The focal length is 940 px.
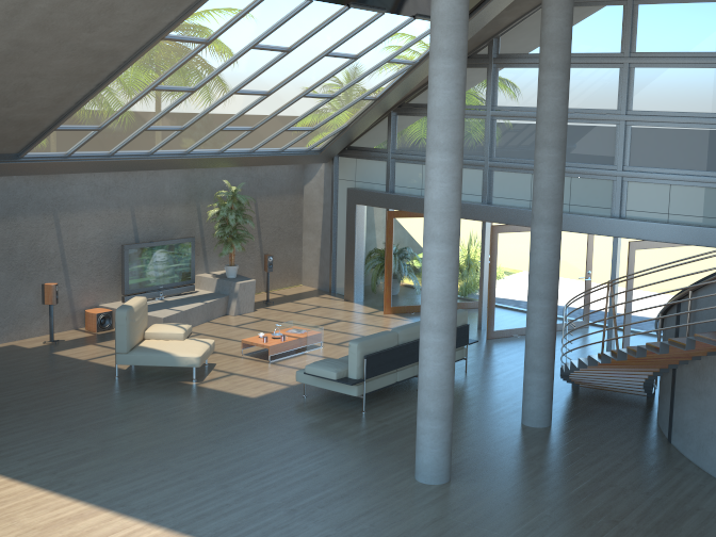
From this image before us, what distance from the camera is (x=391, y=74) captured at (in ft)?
52.2

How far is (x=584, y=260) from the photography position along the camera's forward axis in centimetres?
1691

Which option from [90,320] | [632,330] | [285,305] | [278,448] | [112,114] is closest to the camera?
[278,448]

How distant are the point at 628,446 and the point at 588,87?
637 cm

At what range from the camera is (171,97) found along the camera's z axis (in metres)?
13.6

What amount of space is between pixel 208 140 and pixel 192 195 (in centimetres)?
227

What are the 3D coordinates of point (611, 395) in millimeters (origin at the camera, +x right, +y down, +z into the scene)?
(3534, 1781, 13054)

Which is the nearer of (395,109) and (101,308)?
(101,308)

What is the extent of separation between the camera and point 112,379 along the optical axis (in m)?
13.5

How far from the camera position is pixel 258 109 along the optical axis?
15328 millimetres

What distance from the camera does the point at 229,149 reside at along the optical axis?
16814mm

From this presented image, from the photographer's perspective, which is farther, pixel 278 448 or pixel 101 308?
pixel 101 308

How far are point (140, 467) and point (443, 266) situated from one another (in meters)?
3.90

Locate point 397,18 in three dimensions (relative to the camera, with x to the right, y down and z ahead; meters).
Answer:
(0.58, -3.65, 13.67)

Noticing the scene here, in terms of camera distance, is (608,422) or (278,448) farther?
(608,422)

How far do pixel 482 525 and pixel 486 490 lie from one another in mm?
843

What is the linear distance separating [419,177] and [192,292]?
4.74m

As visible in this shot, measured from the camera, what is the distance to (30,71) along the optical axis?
1149cm

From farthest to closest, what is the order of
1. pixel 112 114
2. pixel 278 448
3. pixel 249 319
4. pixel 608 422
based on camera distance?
pixel 249 319
pixel 112 114
pixel 608 422
pixel 278 448

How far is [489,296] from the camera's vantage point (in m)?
16.0

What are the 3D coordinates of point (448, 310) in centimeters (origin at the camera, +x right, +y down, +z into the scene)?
(92, 43, 962)

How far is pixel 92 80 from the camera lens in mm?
12298

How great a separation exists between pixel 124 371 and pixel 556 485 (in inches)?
268
